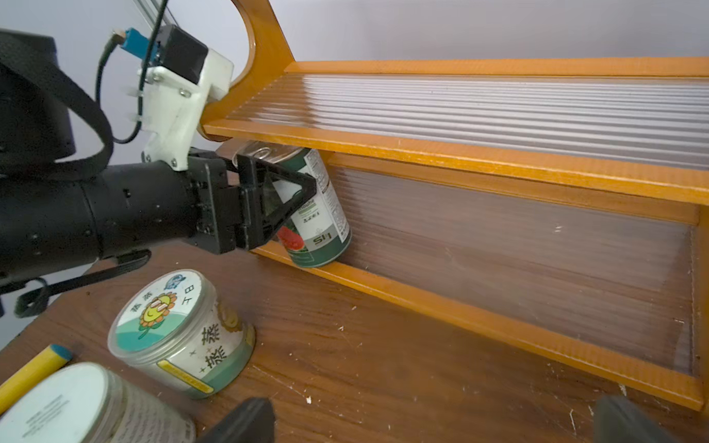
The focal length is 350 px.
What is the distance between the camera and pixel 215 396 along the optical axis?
365mm

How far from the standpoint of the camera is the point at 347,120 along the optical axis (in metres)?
0.325

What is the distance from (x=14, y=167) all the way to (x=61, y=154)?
0.019 meters

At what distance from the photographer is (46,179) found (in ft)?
0.773

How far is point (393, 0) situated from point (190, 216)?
398 mm

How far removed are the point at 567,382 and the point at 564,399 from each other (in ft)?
0.043

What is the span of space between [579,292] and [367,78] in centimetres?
29.5

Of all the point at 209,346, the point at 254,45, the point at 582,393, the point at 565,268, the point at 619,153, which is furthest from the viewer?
the point at 254,45

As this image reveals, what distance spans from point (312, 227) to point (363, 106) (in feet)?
0.408

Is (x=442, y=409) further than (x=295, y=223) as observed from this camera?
No

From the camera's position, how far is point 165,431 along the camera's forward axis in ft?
1.031

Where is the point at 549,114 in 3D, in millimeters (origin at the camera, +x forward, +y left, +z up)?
(238, -147, 75)

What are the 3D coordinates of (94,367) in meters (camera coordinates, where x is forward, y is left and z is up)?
(0.298, 0.188, -0.101)

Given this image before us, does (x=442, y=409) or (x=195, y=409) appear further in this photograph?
(x=195, y=409)

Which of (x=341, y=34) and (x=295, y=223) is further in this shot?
(x=341, y=34)

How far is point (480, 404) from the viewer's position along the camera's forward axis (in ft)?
0.879

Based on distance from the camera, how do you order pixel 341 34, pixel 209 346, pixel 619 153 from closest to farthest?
pixel 619 153 < pixel 209 346 < pixel 341 34

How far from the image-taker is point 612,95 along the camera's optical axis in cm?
22.7

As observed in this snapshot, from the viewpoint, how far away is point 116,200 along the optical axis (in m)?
0.255

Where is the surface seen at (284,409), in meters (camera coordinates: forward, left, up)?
(0.331, 0.059, -0.159)

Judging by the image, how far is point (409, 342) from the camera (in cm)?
32.9

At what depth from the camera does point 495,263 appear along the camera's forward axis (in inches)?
13.59

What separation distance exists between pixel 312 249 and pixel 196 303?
0.112 m
